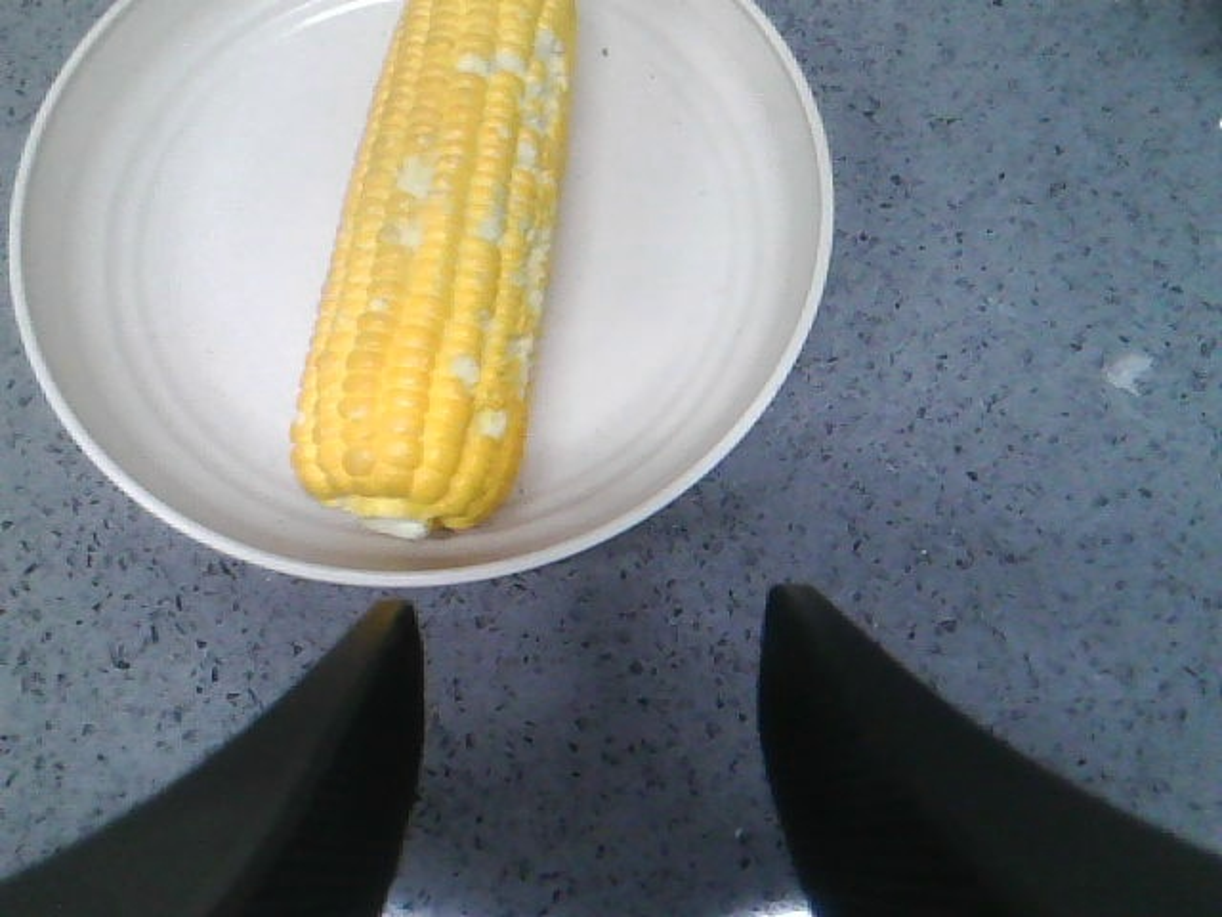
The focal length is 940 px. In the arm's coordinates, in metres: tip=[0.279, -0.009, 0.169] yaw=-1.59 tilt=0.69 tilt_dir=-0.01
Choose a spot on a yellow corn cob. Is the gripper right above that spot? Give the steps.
Yellow corn cob: at (409, 428)
Going straight down, the gripper lands at: (581, 680)
Gap right in the picture ≈ -0.034 m
Gap up in the picture ≈ 0.044 m
Picture right, in the arm's axes = (cos(yaw), sin(yaw)) = (cos(-1.59), sin(-1.59)) = (-0.019, -1.000)
Picture up, in the arm's axes = (-sin(yaw), cos(yaw)) = (1.000, -0.019)
Move = gap right · picture right + gap up · picture up = -0.034 · (-0.019, -1.000) + 0.044 · (1.000, -0.019) = (0.045, 0.033) m
Goal = tip + move = (0.279, -0.009) + (0.045, 0.033) = (0.324, 0.024) m
Length of the move = √(0.045² + 0.033²) = 0.056 m
Lined up (within 0.02 m)? 0.056 ≥ 0.02, so no
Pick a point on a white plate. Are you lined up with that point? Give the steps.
White plate: at (193, 142)
Going straight down, the gripper lands at: (581, 680)
Gap right in the picture ≈ -0.103 m
Gap up in the picture ≈ 0.137 m
Picture right, in the arm's axes = (cos(yaw), sin(yaw)) = (cos(-1.59), sin(-1.59)) = (-0.019, -1.000)
Picture up, in the arm's axes = (-sin(yaw), cos(yaw)) = (1.000, -0.019)
Move = gap right · picture right + gap up · picture up = -0.103 · (-0.019, -1.000) + 0.137 · (1.000, -0.019) = (0.139, 0.100) m
Goal = tip + move = (0.279, -0.009) + (0.139, 0.100) = (0.418, 0.091) m
Length of the move = √(0.139² + 0.100²) = 0.171 m
Lined up (within 0.02 m)? 0.171 ≥ 0.02, so no
